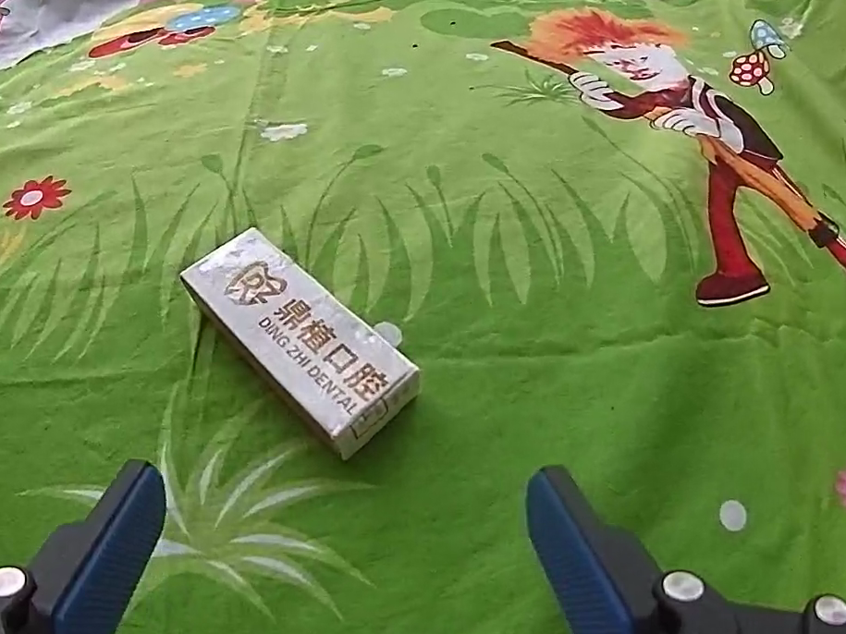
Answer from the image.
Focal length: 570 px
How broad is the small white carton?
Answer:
about 1.2 inches
